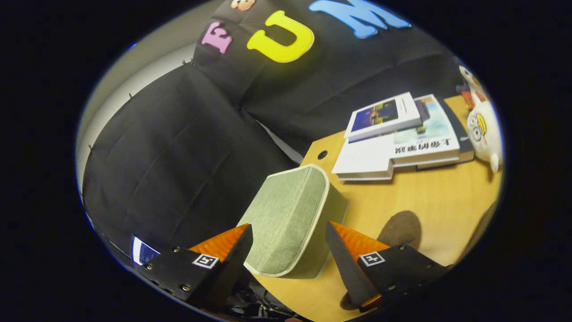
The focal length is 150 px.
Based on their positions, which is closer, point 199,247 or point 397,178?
point 199,247

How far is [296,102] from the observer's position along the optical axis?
28.86 inches

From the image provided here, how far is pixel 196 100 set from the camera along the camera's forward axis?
2.610ft

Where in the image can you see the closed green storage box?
(288, 218)

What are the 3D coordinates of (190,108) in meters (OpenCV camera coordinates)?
(-0.707, -0.468, 0.769)

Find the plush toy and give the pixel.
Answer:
(482, 125)

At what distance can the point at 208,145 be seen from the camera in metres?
0.83

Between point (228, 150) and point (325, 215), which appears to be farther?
point (228, 150)

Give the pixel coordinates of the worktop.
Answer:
(447,201)

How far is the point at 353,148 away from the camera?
398mm

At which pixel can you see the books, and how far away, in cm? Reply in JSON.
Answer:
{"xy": [402, 142], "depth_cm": 26.1}

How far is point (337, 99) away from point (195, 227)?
44.90 inches

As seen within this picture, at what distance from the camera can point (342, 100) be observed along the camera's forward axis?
58.7 centimetres

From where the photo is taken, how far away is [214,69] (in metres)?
0.74

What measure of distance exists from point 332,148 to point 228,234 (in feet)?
2.04

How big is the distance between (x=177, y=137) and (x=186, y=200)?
0.45 metres

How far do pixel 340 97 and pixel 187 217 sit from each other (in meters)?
1.13

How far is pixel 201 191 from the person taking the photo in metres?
0.77

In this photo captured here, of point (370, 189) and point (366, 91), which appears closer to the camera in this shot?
point (370, 189)

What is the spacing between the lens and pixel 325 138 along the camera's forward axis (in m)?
0.80

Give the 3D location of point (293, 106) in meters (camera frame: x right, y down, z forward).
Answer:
(0.014, -0.392, 0.763)
